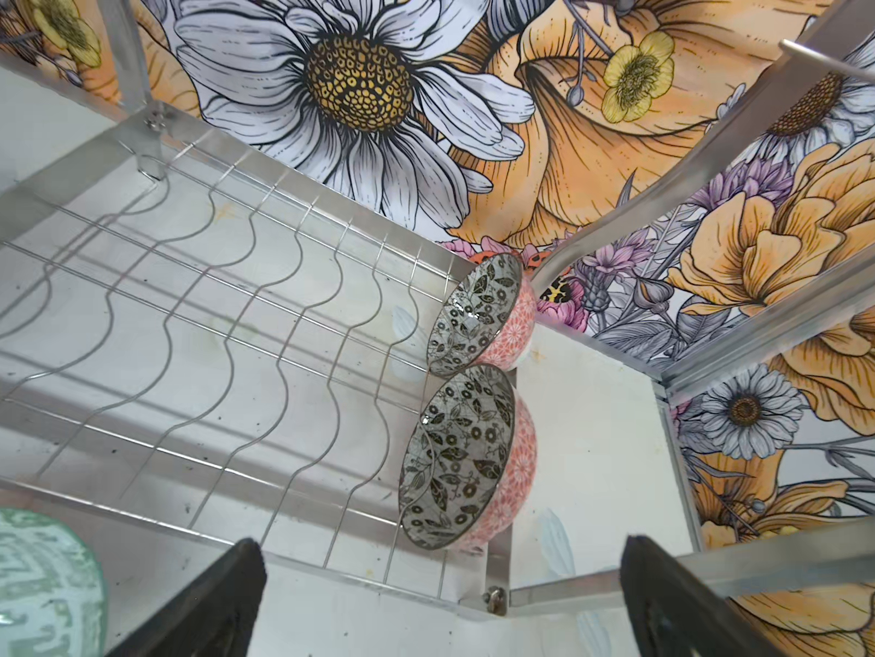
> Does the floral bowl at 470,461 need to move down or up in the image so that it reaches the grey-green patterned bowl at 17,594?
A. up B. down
B
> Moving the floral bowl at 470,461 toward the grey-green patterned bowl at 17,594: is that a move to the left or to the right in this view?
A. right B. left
B
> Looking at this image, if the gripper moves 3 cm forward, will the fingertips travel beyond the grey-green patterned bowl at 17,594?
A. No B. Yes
A
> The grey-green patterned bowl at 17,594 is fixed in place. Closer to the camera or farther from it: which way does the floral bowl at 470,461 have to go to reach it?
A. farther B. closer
B
